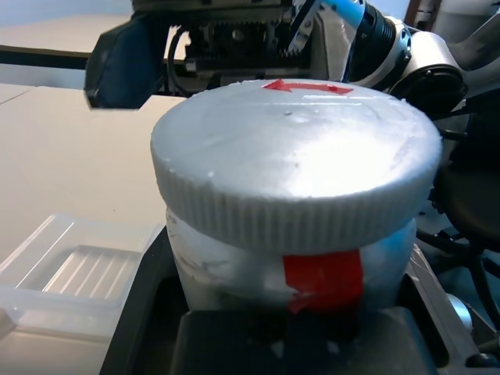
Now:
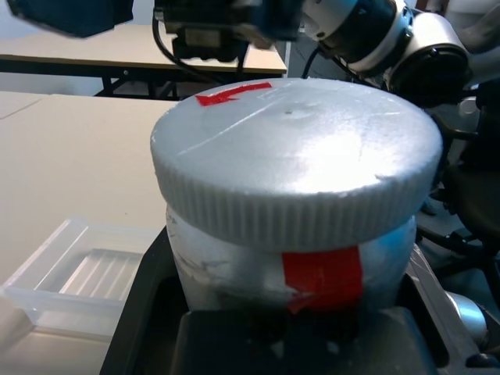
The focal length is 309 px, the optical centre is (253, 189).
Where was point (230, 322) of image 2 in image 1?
on the gripper
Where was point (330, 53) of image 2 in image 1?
moved
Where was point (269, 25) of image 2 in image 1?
moved
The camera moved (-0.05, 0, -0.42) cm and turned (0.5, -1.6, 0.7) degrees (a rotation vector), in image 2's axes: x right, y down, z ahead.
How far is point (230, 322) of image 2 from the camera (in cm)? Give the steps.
Match in image 1: it moves with the camera, so can't triangulate
Depth by eye ≈ 6.3 cm
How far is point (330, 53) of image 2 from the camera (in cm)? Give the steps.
Match in image 1: it moved, so can't triangulate
Depth by eye ≈ 29.2 cm
